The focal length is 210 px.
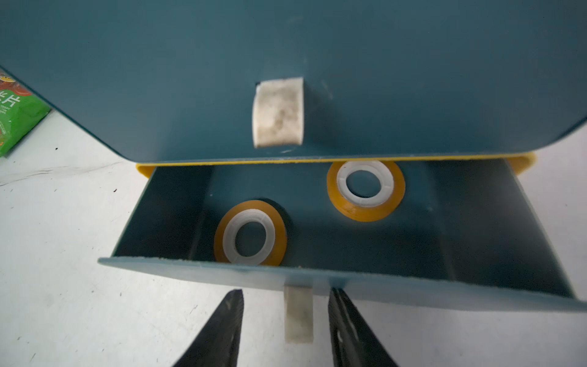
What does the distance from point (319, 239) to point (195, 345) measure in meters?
0.093

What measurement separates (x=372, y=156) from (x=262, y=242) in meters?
0.095

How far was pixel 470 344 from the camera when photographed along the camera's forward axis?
0.112m

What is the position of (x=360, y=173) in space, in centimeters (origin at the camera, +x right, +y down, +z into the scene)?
(5.5, -0.7, 15.2)

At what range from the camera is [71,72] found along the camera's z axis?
7.0 cm

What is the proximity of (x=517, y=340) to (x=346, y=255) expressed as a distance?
0.094 m

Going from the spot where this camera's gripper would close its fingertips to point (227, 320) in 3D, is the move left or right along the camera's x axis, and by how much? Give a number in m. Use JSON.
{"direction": "left", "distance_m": 0.022}

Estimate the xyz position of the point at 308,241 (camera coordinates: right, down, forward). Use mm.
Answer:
(15, 37, 142)

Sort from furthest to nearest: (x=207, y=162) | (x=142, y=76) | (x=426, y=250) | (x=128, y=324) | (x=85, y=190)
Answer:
(x=85, y=190), (x=128, y=324), (x=426, y=250), (x=207, y=162), (x=142, y=76)

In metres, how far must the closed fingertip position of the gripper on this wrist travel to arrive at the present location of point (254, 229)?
0.066

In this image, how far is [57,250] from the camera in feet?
0.628

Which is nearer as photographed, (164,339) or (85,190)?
(164,339)

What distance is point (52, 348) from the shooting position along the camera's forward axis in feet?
0.493

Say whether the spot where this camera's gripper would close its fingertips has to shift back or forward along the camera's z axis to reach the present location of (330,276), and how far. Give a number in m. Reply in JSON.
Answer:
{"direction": "back", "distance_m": 0.021}

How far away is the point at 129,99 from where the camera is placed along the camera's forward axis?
0.076 m

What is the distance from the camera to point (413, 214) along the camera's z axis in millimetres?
136

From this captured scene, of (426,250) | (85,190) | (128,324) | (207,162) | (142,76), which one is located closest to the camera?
(142,76)

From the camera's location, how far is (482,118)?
0.066 meters

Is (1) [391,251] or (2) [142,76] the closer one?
(2) [142,76]

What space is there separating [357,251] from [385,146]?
0.076 m

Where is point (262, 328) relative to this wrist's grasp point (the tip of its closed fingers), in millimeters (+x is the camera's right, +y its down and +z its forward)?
(-16, 36, 37)

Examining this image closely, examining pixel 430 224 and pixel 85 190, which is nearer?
pixel 430 224

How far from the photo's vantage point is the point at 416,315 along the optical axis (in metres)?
0.121

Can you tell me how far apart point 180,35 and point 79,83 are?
0.048 meters

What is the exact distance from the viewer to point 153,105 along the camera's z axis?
0.077m

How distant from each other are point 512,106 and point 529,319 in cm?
12.3

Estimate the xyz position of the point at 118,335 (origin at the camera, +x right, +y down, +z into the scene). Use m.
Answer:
(-0.120, 0.101, 0.146)
